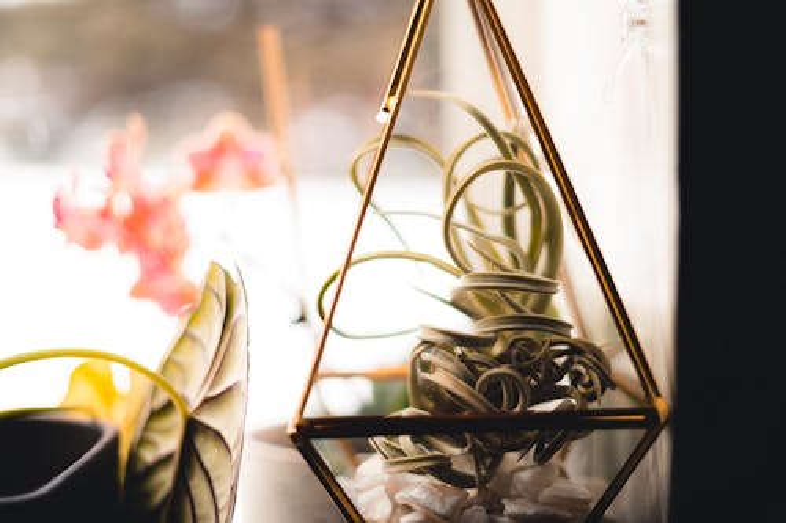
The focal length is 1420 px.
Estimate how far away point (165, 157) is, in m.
0.81
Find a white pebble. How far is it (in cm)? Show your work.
Position in the image: (433, 498)
Edges: (396, 493), (464, 500)
Size in pixels = sqrt((464 - 396)^2 + (500 - 493)^2) = 68 px
True size ≈ 2.5 cm
Depth = focal length * true size / size in pixels = 1420 * 2.5 / 68 = 52.2 cm
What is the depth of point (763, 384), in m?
0.51
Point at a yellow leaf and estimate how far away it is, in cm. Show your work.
Position in the image: (107, 401)
Edges: (79, 365), (132, 432)
Size in pixels = sqrt((132 - 79)^2 + (432 - 365)^2) = 85 px
True size ≈ 3.8 cm
Depth = focal length * true size / size in pixels = 1420 * 3.8 / 85 = 63.5 cm
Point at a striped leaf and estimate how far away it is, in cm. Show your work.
Position in the image: (209, 421)
Edges: (168, 522), (228, 274)
Size in pixels = sqrt((228 - 168)^2 + (522 - 274)^2) = 255 px
True size ≈ 10.5 cm
Depth = focal length * true size / size in pixels = 1420 * 10.5 / 255 = 58.5 cm
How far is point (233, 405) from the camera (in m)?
0.58
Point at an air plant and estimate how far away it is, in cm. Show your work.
Position in the image: (491, 305)
Edges: (475, 107), (491, 478)
Size in pixels = sqrt((491 - 475)^2 + (478 - 107)^2) = 371 px
True size ≈ 13.8 cm
Depth = focal length * true size / size in pixels = 1420 * 13.8 / 371 = 52.8 cm
